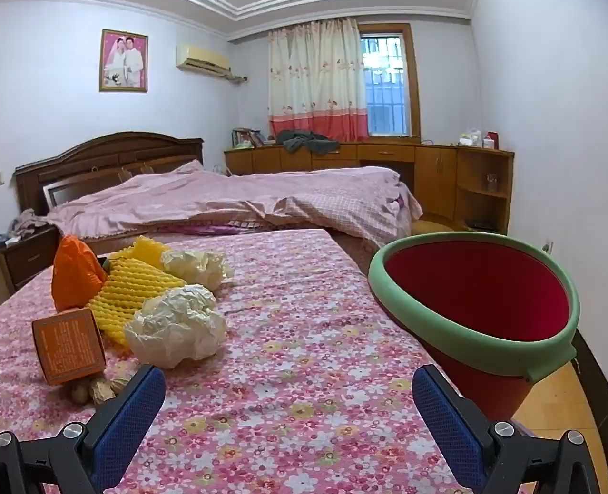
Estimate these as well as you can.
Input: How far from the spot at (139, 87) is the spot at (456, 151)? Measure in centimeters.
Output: Approximately 299.8 cm
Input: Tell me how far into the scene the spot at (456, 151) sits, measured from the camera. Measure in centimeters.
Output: Approximately 238.4 cm
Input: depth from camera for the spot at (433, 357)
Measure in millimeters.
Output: Approximately 202 mm
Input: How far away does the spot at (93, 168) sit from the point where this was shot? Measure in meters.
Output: Approximately 1.831 m
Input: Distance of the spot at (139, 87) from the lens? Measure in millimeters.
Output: Approximately 2170 mm
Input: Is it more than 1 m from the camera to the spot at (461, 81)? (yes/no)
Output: Yes
